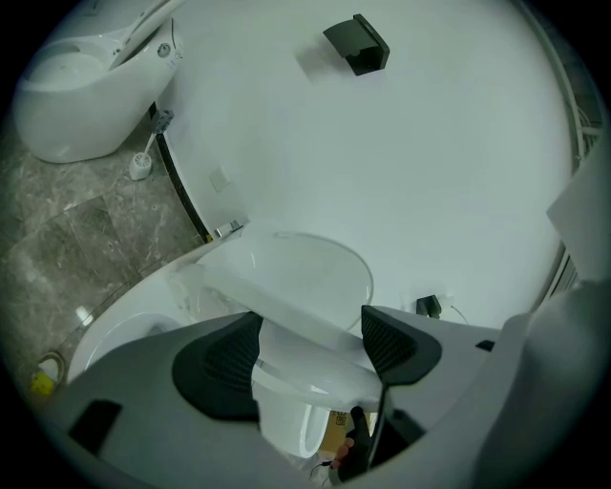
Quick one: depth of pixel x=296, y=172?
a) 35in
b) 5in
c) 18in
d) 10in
c)
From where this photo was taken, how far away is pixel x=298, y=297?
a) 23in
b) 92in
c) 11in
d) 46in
c)
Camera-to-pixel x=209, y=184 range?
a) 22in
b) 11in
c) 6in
a)
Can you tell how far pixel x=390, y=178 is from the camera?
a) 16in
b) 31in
a)
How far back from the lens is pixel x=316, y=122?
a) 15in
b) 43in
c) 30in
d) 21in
a)
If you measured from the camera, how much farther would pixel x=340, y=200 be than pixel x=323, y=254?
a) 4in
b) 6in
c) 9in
c)
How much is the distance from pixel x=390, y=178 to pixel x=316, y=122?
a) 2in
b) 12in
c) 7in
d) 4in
b)
